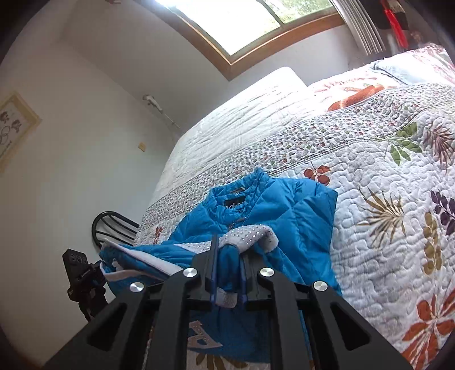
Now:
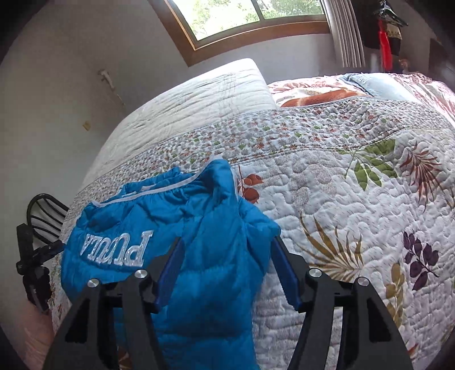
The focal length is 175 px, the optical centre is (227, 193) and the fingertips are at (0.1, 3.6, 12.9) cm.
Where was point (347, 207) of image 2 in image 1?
[388, 178]
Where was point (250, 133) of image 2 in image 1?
[313, 136]
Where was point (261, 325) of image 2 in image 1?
[344, 266]
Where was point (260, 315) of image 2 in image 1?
[343, 258]
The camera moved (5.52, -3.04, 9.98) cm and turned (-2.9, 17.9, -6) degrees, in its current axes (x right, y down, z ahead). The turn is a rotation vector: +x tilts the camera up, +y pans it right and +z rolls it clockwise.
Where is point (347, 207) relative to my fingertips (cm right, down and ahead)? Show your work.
Same point in image 1: (388, 178)
Lens distortion: too large to triangulate
Estimated depth ≈ 17.7 cm
Right of the camera ≈ 14.6 cm
Down from the camera ≈ 1.7 cm
From the fingertips = (right, down, depth) - fingertips = (14.6, 1.7, 17.7) - (0.1, 3.6, 12.9) = (14.5, -1.9, 4.8) cm
Between the fingers? no
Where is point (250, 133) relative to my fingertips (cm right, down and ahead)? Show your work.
Same point in image 1: (313, 136)
Lens distortion: too large to triangulate
Estimated depth ≈ 31.0 cm
Right of the camera ≈ 4.4 cm
Down from the camera ≈ -11.3 cm
From the fingertips = (right, down, depth) - fingertips = (4.4, -11.3, 31.0) - (0.1, 3.6, 12.9) = (4.3, -14.9, 18.1) cm
Between the fingers? no
